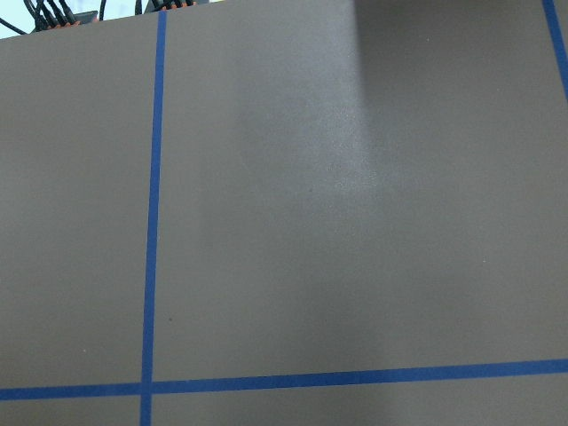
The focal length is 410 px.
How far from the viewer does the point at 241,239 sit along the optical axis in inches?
15.09

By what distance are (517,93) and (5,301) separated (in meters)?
0.53

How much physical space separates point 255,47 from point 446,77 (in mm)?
199

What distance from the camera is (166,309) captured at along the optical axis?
0.38 m

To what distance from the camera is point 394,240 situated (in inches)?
14.28

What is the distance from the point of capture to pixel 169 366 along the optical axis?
36.1cm

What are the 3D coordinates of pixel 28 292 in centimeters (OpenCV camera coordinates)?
(-25.0, 7.9, 40.0)

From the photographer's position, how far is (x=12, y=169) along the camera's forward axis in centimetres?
44.3

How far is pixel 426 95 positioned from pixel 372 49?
0.07 metres

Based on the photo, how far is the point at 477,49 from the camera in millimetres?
401

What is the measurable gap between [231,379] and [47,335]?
0.18 metres

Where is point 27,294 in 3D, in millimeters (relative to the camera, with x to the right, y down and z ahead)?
(-251, 81, 400)

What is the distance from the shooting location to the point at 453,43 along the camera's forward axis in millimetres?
407

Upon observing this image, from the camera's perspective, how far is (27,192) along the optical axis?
43.2 cm

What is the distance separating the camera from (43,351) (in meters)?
0.38

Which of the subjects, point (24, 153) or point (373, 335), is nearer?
point (373, 335)

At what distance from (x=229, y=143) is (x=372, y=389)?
0.856ft

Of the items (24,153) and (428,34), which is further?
(24,153)

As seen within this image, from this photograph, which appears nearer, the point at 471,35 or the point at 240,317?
the point at 240,317

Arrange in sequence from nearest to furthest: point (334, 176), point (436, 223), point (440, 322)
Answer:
point (440, 322) → point (436, 223) → point (334, 176)

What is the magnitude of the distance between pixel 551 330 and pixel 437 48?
0.28 m

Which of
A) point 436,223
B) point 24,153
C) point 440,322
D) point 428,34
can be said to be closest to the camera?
point 440,322

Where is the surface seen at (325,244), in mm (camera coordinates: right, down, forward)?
(37, 30, 371)
